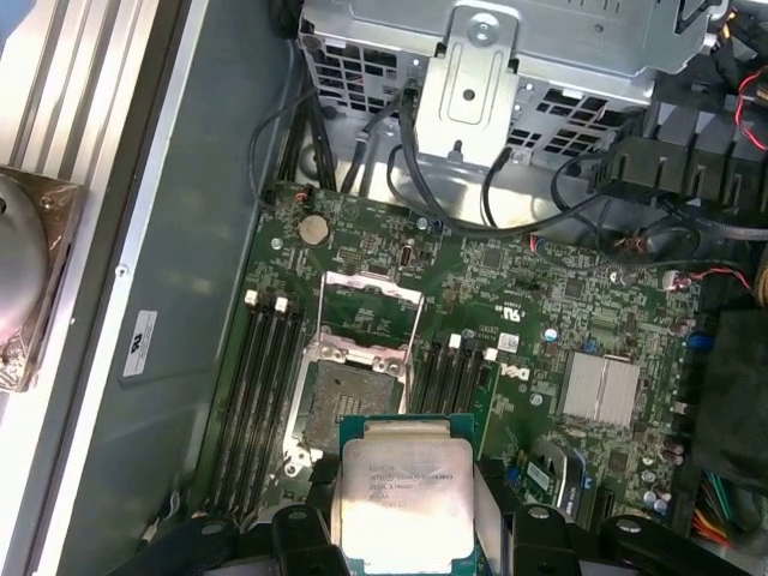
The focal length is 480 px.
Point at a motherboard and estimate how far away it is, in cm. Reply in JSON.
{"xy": [372, 311], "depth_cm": 32.3}
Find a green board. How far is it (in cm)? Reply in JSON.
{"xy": [492, 293], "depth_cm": 32.3}
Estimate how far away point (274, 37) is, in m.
0.285
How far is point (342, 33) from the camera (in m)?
0.255
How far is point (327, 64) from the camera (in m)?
0.285
